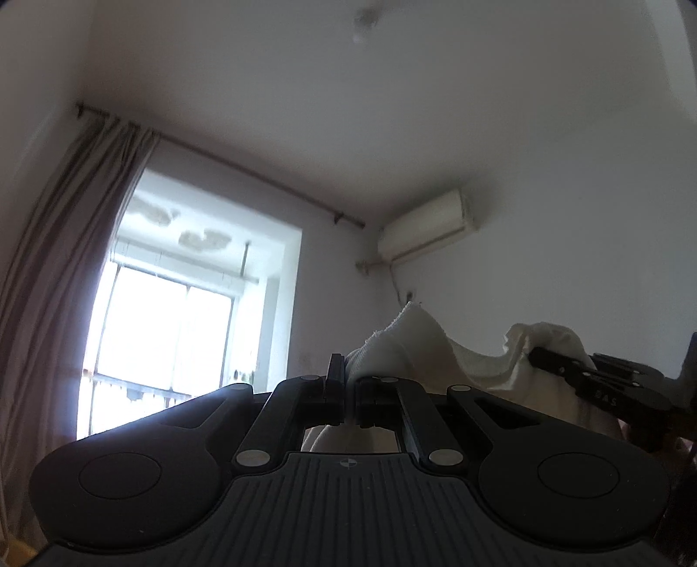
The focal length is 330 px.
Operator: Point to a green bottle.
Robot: Not found
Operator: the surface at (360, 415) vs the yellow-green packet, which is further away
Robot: Not in view
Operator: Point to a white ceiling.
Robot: (348, 130)
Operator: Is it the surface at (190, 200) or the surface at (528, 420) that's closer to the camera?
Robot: surface at (528, 420)
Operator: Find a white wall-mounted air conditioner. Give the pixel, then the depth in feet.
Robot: (424, 229), 8.2 feet
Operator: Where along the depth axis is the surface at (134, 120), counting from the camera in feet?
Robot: 6.3
